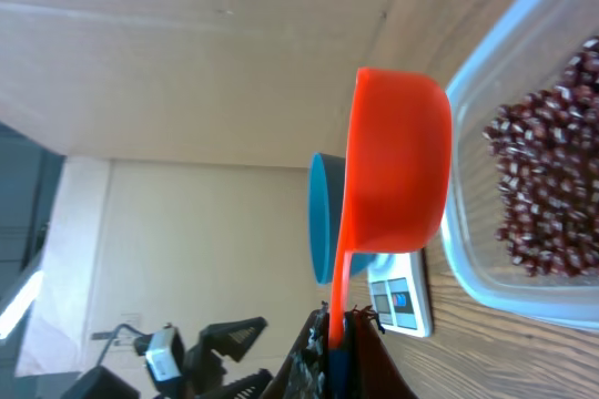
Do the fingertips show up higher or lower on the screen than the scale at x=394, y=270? Lower.
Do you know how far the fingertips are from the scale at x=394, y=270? Approximately 330 mm.
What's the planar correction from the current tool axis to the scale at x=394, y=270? Right: 51 mm, down: 179 mm.
